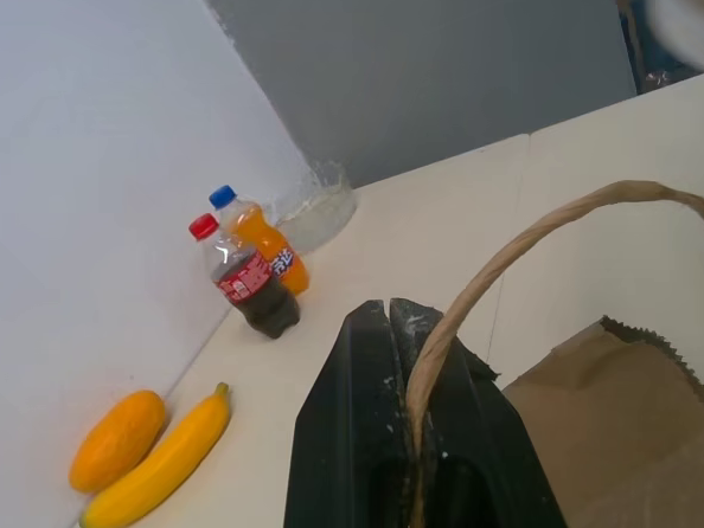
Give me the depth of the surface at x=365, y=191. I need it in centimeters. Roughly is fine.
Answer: 76 centimeters.
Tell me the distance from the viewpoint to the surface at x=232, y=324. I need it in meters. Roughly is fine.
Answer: Estimated at 0.62 meters.
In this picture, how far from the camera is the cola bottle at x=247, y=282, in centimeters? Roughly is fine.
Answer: Maybe 49 centimeters.
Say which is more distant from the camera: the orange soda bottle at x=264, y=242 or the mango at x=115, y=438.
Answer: Probably the orange soda bottle.
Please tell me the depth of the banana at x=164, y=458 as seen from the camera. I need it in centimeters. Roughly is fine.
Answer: The camera is 42 centimeters from the banana at x=164, y=458.
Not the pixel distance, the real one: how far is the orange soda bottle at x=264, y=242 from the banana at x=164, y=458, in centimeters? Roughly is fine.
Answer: About 25 centimeters, straight-line.
